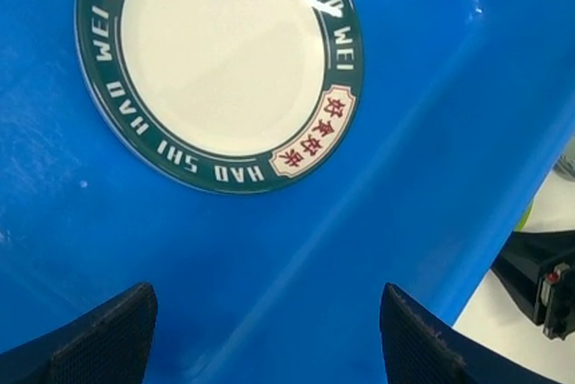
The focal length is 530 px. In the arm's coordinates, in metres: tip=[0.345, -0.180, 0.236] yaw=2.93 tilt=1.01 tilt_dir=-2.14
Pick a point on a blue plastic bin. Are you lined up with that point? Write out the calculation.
Blue plastic bin: at (8, 216)
Where the gripper would land, going straight down: (114, 268)
Gap right in the image: about -0.062 m
Gap up in the image: about 0.032 m
Image right, in the arm's axes = (cos(yaw), sin(yaw)) = (cos(2.93), sin(2.93)) = (-0.978, 0.210)
Image up, in the arm's axes = (-sin(yaw), cos(yaw)) = (-0.210, -0.978)
Move = gap right * image right + gap up * image up = -0.062 * (-0.978, 0.210) + 0.032 * (-0.210, -0.978) = (0.054, -0.044) m
Target = tip + move = (0.345, -0.180) + (0.054, -0.044) = (0.399, -0.224) m
Distance to move = sqrt(0.054^2 + (-0.044)^2) = 0.070 m
Lined up (within 0.02 m)? 0.070 >= 0.02, so no
